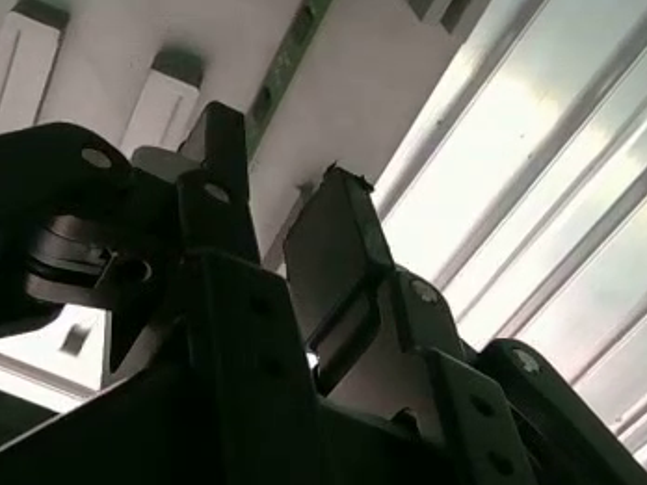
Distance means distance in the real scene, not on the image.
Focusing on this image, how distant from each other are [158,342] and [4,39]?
163 mm

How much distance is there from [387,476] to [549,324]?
0.248 m

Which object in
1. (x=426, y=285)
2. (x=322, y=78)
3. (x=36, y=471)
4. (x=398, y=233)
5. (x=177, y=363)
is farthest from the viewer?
(x=398, y=233)

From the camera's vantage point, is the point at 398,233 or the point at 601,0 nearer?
the point at 601,0

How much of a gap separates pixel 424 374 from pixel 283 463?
35 mm

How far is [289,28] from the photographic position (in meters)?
0.234

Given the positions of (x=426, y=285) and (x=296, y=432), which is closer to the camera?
(x=296, y=432)

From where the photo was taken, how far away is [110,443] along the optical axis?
0.073 meters

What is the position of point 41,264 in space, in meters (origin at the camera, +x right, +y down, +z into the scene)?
(-0.040, 0.003, 0.102)

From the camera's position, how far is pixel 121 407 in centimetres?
7.7

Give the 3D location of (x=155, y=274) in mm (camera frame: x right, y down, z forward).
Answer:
(-25, 5, 109)

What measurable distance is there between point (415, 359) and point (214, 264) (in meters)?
0.032

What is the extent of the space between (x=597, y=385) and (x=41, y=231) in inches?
11.75

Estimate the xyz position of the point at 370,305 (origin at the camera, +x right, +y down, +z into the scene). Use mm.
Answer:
(8, 11, 126)

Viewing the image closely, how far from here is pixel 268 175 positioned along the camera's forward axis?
0.864ft

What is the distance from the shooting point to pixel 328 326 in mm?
133

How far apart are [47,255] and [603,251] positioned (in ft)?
0.816

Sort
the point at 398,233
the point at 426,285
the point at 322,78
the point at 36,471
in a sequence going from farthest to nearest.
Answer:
1. the point at 398,233
2. the point at 322,78
3. the point at 426,285
4. the point at 36,471

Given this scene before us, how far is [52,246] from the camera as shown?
10.0 centimetres

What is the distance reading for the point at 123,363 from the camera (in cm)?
10.7

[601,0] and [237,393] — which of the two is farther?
[601,0]

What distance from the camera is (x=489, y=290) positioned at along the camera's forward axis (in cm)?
31.1

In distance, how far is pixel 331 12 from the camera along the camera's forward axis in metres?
0.233
